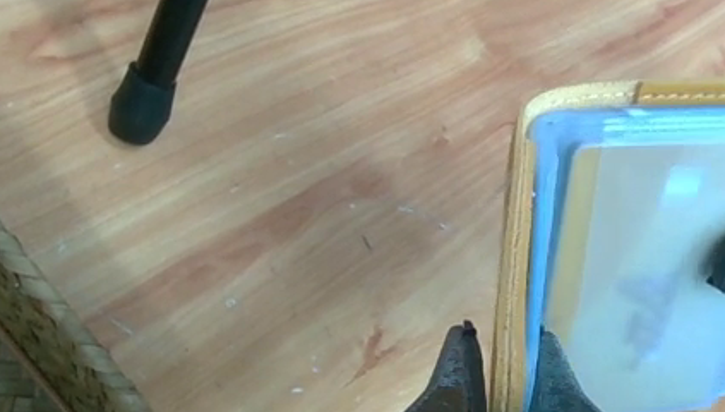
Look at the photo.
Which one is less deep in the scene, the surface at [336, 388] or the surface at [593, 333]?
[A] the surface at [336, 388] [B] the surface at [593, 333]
[B] the surface at [593, 333]

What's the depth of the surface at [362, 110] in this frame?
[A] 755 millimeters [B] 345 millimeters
[B] 345 millimeters

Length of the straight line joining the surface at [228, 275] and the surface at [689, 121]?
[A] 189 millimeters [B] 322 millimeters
[A] 189 millimeters

